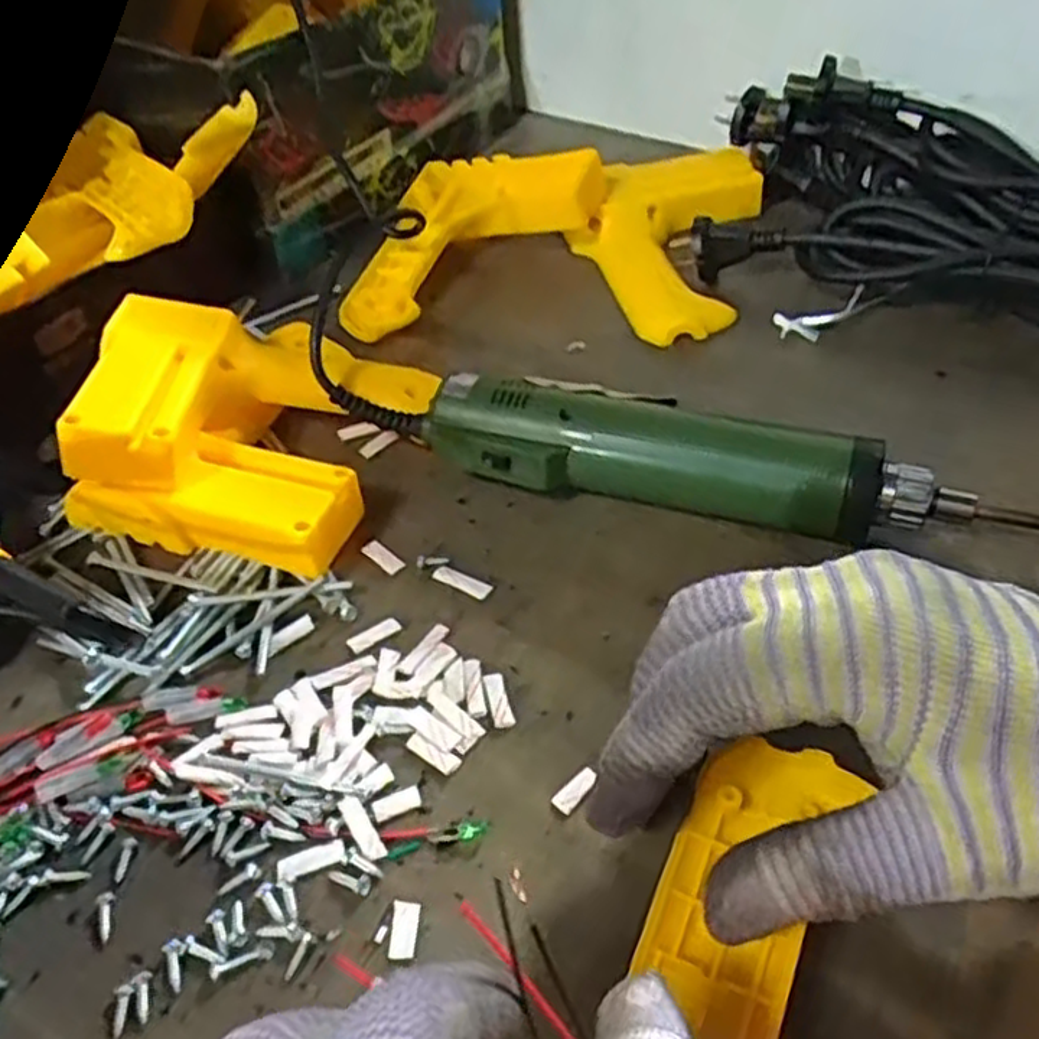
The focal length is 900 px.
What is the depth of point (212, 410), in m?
0.364
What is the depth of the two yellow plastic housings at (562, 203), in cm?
51.2
